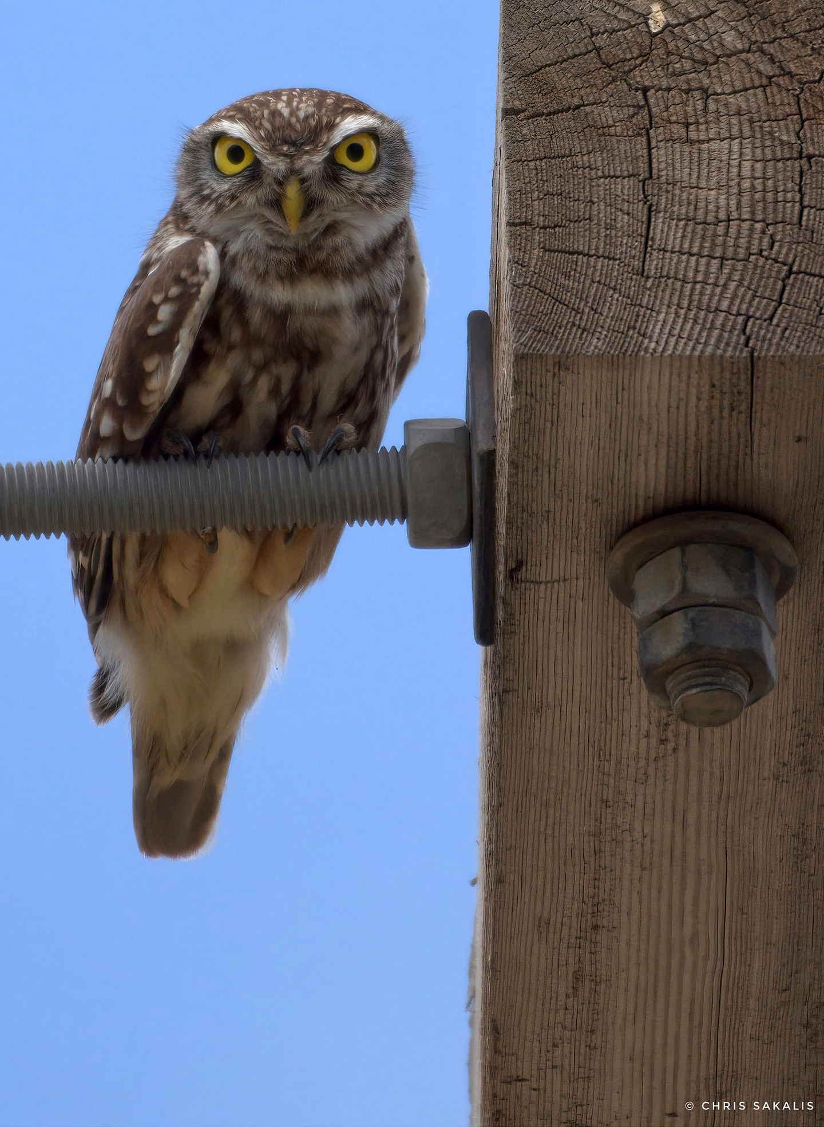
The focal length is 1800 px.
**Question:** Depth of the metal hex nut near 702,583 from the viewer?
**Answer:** 44.3 centimetres

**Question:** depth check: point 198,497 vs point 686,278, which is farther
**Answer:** point 198,497

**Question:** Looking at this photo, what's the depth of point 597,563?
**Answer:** 46.3 centimetres

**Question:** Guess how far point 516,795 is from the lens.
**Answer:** 49.4 centimetres

